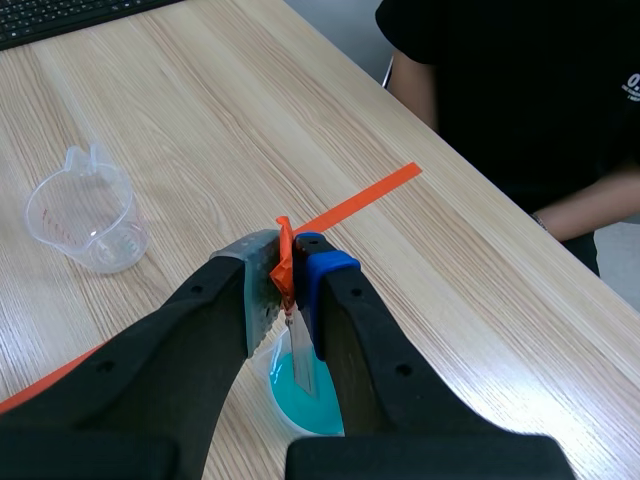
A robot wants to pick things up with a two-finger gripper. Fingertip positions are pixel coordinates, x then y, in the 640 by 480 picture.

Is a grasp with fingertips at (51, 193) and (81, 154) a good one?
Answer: No

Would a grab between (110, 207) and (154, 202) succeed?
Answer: Yes

